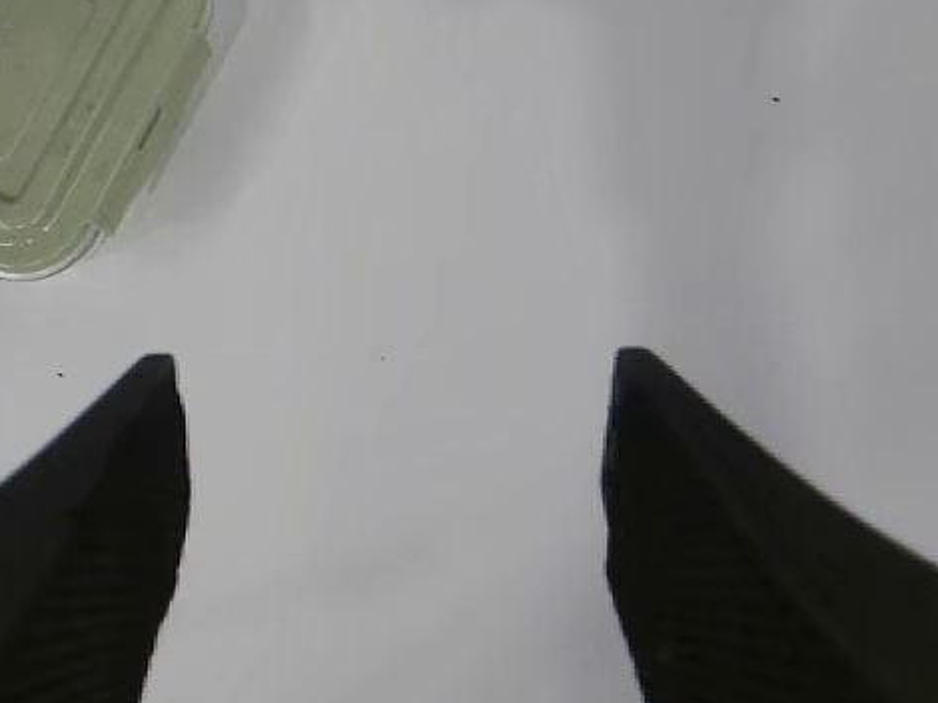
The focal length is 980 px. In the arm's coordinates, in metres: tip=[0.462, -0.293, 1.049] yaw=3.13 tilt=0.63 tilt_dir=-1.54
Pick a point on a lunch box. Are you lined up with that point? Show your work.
Lunch box: at (28, 78)
Going straight down, the gripper lands at: (398, 416)
Gap right in the image: about -0.136 m
Gap up in the image: about 0.124 m
Image right, in the arm's axes = (cos(yaw), sin(yaw)) = (cos(3.13), sin(3.13)) = (-1.000, 0.012)
Image up, in the arm's axes = (-sin(yaw), cos(yaw)) = (-0.012, -1.000)
Move = gap right * image right + gap up * image up = -0.136 * (-1.000, 0.012) + 0.124 * (-0.012, -1.000) = (0.135, -0.126) m
New position = tip + move = (0.462, -0.293) + (0.135, -0.126) = (0.597, -0.419) m
Length of the move = sqrt(0.135^2 + (-0.126)^2) = 0.185 m
Lined up (within 0.02 m)? 0.185 >= 0.02, so no
